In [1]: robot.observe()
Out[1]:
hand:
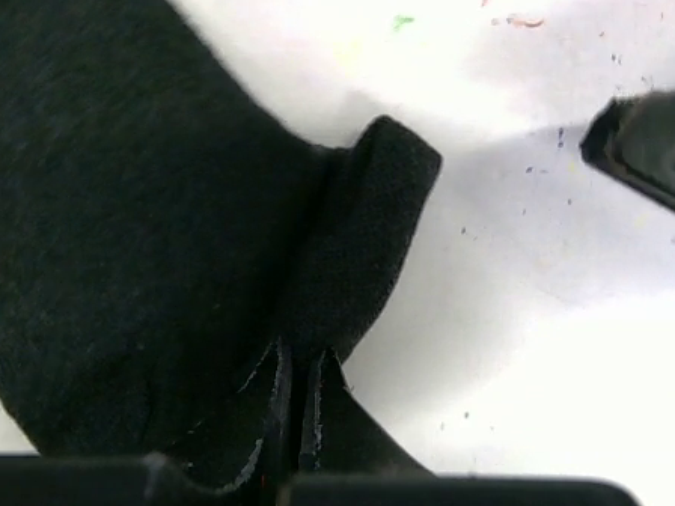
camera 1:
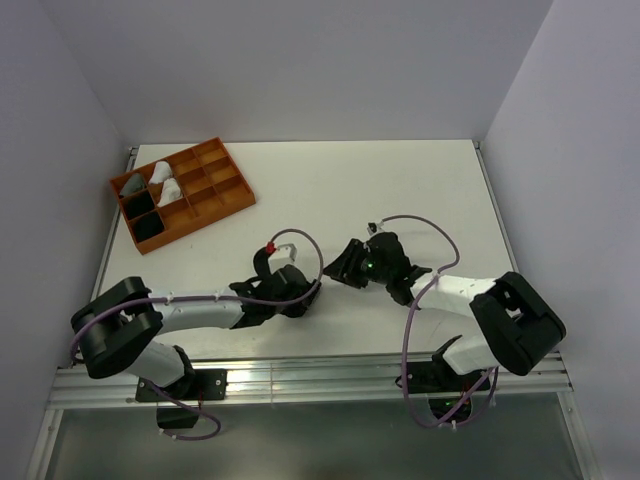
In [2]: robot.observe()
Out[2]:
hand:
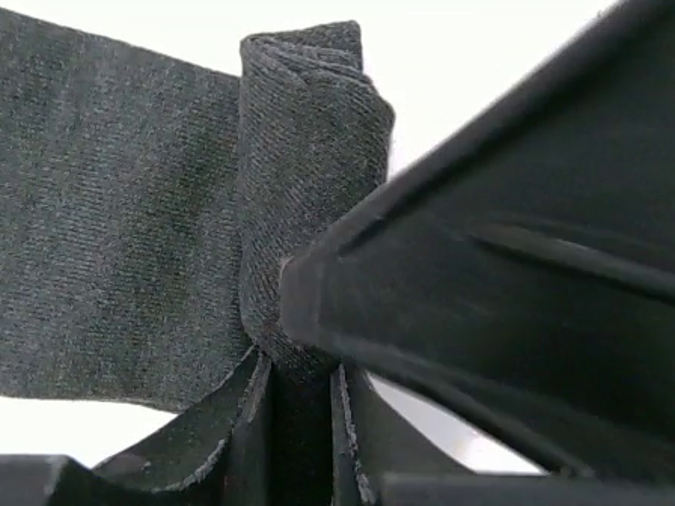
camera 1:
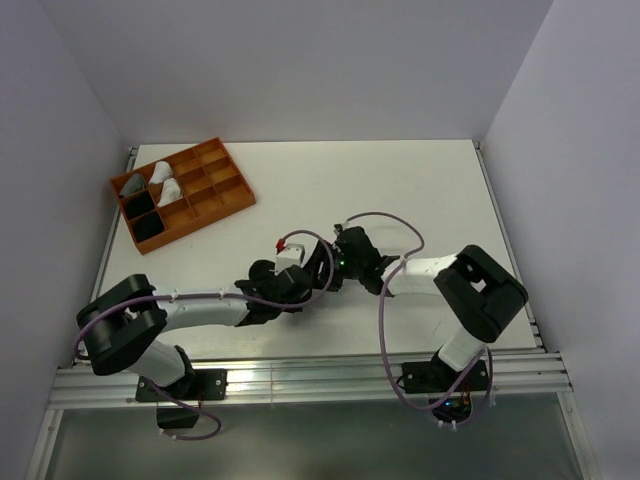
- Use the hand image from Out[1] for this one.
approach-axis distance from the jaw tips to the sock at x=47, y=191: 17 millimetres
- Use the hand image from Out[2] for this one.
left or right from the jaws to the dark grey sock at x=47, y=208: Left
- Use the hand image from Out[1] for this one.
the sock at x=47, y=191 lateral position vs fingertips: 57 millimetres left
